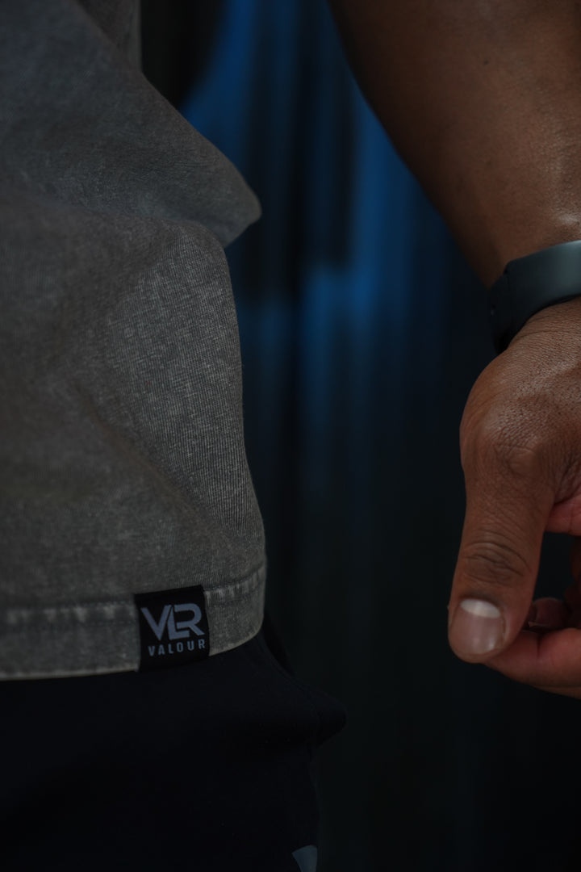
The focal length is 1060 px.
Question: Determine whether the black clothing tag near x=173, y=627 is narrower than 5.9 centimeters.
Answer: Yes.

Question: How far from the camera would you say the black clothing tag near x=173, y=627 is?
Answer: The depth of the black clothing tag near x=173, y=627 is 34.4 centimeters.

